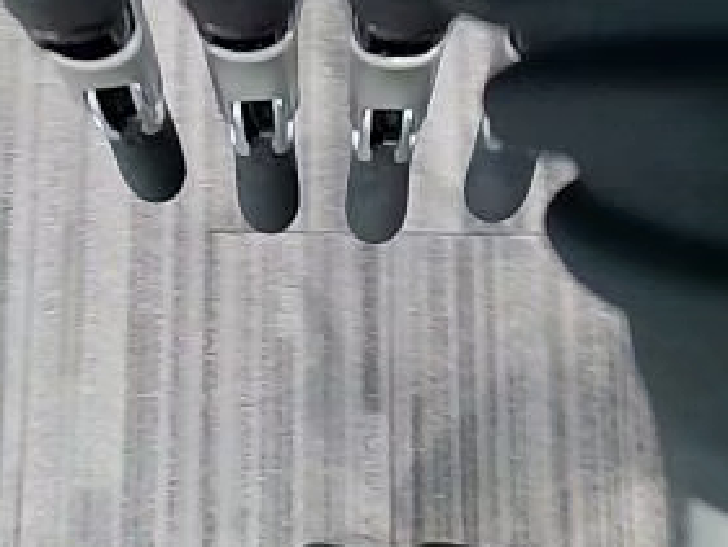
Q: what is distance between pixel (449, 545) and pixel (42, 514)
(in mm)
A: 278
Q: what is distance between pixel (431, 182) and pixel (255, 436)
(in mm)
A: 222
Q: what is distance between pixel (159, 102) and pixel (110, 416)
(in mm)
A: 431
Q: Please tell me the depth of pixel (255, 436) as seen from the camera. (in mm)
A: 548
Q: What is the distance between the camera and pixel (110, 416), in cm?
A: 55
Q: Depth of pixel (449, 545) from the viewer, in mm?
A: 534
